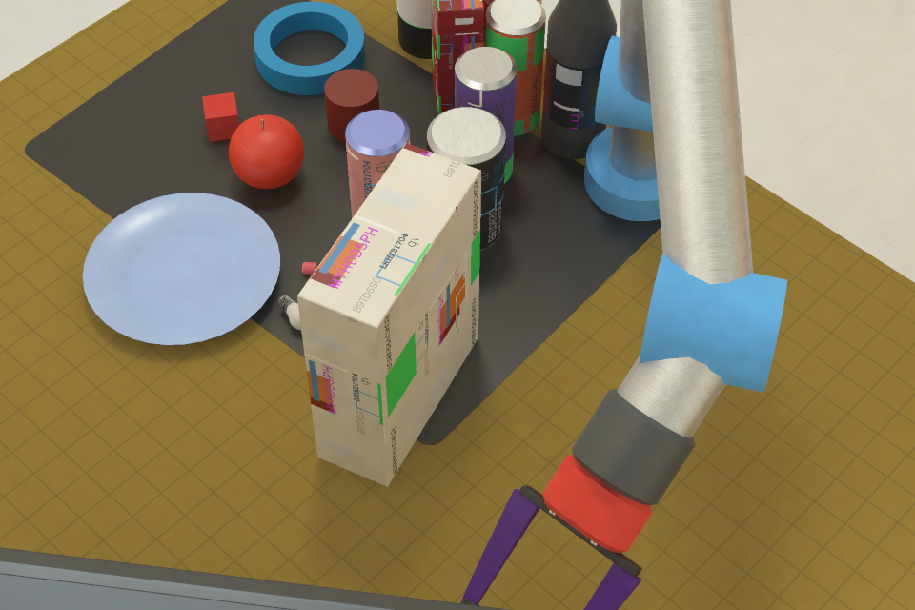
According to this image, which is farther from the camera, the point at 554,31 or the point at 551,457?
the point at 554,31

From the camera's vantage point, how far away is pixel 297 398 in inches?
51.12

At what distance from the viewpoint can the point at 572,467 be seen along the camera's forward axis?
40.27 inches

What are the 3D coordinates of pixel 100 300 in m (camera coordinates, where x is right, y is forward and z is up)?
(-0.303, 1.343, 0.004)

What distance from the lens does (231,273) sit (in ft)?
4.508

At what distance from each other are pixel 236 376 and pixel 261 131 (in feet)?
0.757

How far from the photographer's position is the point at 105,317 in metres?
1.329

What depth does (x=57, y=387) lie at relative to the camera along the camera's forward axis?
130.5 cm

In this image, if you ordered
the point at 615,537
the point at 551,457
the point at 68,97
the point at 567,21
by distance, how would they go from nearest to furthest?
the point at 615,537, the point at 551,457, the point at 567,21, the point at 68,97

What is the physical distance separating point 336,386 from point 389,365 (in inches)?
2.05

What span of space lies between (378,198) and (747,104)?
70.78 inches

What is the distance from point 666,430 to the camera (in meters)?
0.997

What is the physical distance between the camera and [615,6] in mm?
2992

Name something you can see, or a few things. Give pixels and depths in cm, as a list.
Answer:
- box (393, 313): 110.1 cm
- plate (181, 269): 137.7 cm

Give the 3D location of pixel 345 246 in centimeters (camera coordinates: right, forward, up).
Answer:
(-8.0, 112.5, 4.2)

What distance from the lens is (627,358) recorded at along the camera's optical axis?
1.324 meters

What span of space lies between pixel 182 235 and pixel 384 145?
226mm
